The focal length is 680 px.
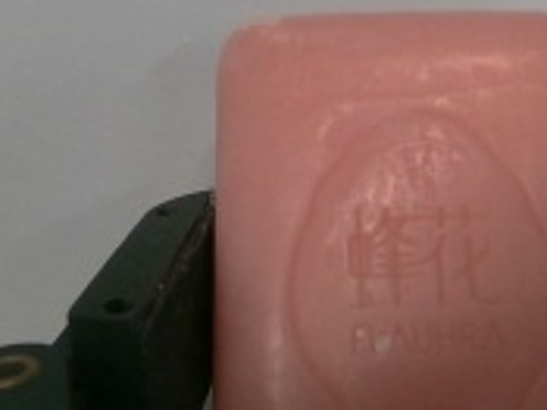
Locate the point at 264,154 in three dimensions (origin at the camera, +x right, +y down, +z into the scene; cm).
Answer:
(-0.1, -0.6, 7.7)

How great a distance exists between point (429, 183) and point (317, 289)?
0.055ft

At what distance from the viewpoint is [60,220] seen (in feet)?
0.382

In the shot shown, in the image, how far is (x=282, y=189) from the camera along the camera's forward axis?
75 millimetres

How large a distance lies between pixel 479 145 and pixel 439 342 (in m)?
0.022

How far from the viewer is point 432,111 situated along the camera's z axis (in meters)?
0.075

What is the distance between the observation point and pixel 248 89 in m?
0.079

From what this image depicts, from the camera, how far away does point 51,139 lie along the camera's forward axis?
0.120 meters

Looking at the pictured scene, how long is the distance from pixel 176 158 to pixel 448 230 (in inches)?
2.31

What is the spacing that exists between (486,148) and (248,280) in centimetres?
3.0

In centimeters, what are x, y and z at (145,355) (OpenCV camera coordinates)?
(-1.2, 1.5, 6.8)

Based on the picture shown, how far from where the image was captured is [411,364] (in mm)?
70

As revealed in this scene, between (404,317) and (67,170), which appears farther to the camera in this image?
(67,170)

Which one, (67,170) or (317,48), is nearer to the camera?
(317,48)

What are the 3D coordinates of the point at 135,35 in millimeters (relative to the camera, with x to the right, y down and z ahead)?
(-24, -30, 124)

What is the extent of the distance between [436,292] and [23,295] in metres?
0.072

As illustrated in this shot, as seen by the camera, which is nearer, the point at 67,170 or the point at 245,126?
the point at 245,126

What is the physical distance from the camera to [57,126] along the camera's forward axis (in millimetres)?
121

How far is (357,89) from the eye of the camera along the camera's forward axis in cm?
7.6

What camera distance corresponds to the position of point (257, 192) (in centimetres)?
7.6
